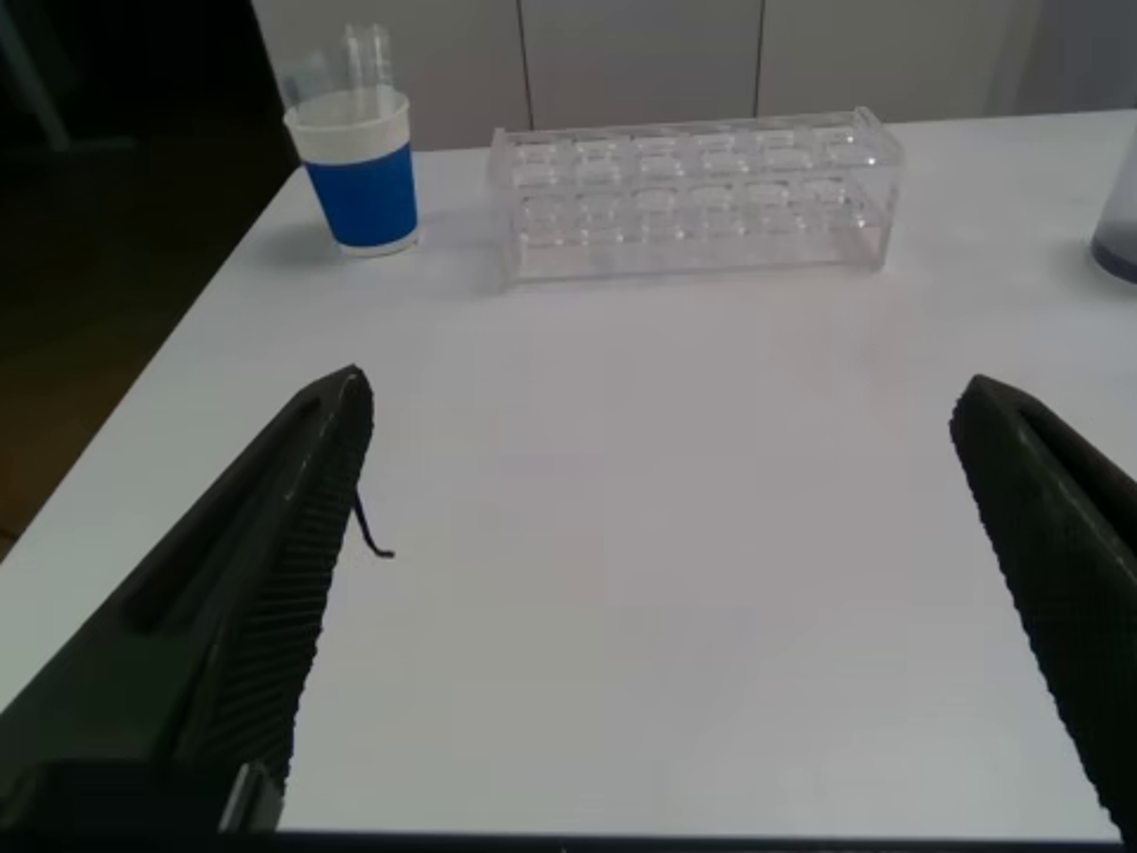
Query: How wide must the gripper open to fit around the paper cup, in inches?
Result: 2.5 inches
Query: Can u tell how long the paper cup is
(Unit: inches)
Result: 4.0 inches
